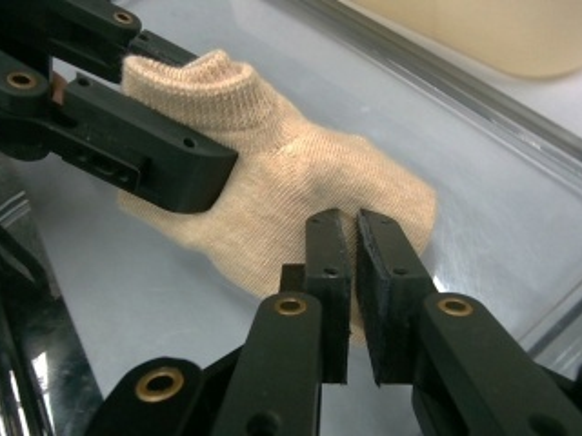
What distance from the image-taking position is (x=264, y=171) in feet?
0.32

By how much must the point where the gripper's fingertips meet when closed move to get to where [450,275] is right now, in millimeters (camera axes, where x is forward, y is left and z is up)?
(6, -33, -11)

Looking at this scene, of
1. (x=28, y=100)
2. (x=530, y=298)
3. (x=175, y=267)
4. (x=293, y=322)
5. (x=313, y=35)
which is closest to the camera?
(x=293, y=322)

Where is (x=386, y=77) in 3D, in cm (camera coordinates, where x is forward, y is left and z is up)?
(16.4, -4.0, 5.9)

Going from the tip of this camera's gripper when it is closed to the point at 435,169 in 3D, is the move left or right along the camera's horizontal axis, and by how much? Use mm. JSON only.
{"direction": "right", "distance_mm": 36}

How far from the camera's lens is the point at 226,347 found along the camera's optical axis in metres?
0.13

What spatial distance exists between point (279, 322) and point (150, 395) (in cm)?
2.1

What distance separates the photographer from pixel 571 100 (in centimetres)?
13.6

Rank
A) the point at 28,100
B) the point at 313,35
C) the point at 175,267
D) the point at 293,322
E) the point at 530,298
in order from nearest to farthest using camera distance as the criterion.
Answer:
the point at 293,322, the point at 28,100, the point at 530,298, the point at 175,267, the point at 313,35

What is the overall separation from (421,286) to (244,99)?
5.2cm

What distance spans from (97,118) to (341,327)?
71 mm

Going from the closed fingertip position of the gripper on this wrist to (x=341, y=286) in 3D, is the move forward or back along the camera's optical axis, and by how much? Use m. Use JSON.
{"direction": "back", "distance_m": 0.039}

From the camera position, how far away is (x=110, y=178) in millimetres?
100

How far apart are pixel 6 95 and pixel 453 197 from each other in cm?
12.3

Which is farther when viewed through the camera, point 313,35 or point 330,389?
point 313,35

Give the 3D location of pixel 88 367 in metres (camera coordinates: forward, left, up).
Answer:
(0.137, 0.068, -0.051)

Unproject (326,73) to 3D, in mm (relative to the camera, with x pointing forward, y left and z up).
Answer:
(175, -16, 64)

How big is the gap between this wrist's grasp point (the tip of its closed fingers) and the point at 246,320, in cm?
4.3

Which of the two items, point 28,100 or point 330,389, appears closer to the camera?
point 28,100

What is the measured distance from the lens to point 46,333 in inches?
5.81

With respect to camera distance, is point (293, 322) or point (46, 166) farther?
point (46, 166)

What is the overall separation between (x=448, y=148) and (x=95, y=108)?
11.2 centimetres

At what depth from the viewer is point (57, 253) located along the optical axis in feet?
0.54

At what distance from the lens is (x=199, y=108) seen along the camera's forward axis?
0.273 feet

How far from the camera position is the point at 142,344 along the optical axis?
135mm

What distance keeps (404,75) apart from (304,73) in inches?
1.77

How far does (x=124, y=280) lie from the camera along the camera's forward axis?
150 millimetres
